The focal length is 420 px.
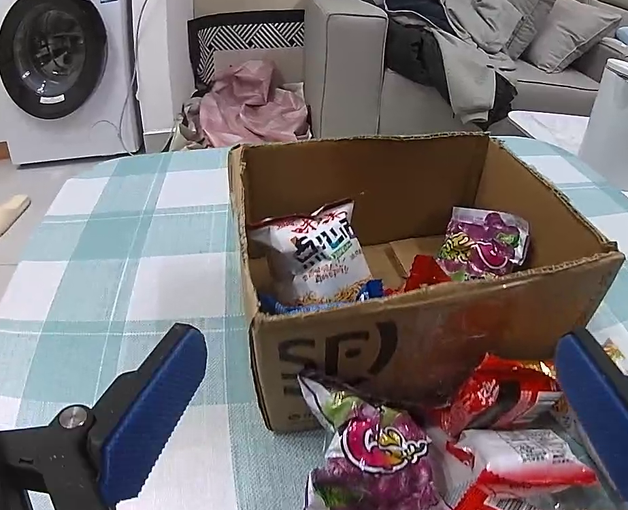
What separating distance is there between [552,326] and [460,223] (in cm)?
12.8

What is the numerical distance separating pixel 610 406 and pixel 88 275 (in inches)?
15.57

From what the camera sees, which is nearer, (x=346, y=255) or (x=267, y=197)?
(x=346, y=255)

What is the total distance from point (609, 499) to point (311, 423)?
196mm

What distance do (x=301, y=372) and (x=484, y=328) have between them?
0.097m

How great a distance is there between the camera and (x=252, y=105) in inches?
70.87

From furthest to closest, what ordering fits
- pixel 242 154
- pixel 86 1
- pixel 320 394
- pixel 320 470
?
pixel 86 1, pixel 242 154, pixel 320 394, pixel 320 470

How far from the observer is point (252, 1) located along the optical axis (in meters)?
1.831

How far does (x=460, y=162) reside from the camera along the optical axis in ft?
1.064

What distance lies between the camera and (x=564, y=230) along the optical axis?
241mm

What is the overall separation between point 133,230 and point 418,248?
0.285 metres

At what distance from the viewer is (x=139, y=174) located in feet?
1.637

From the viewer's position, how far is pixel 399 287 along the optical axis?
0.325 meters

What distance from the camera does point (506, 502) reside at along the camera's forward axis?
0.583 feet

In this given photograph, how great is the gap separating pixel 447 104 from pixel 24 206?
1620 millimetres

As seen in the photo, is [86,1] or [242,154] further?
[86,1]

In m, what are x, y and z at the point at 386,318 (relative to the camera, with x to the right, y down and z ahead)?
(0.032, 0.029, 0.185)

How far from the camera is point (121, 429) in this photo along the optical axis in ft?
0.236

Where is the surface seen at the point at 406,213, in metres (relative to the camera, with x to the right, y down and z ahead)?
(0.079, -0.035, 0.350)

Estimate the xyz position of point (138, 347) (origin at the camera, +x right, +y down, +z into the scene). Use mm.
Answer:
(-135, 72, 296)

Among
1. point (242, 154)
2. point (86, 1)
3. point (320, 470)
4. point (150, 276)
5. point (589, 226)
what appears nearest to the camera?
point (320, 470)

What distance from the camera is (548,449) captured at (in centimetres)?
17.8
